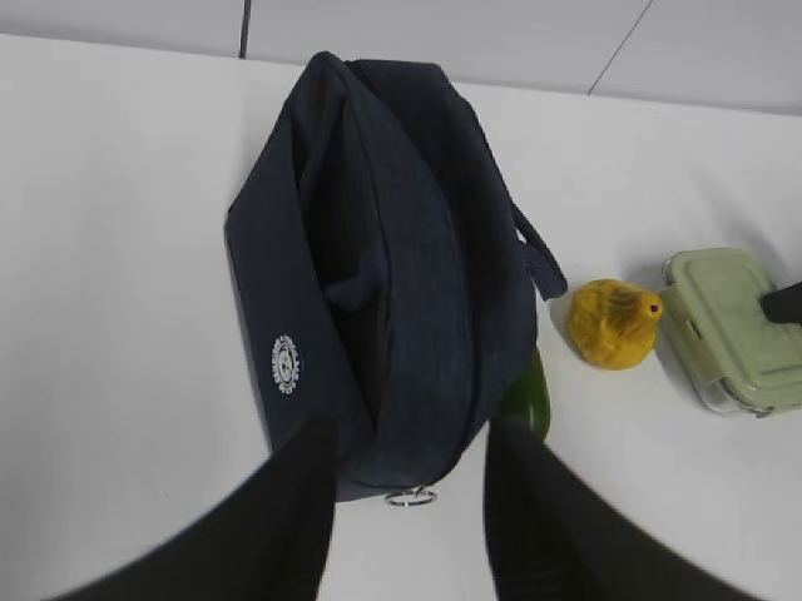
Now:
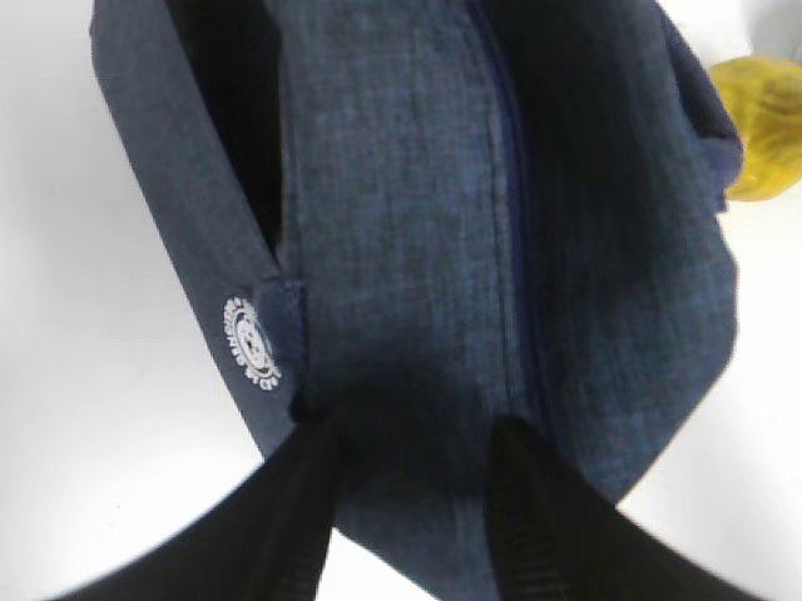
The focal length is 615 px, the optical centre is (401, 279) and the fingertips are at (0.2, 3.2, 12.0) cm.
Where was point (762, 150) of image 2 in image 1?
[614, 328]
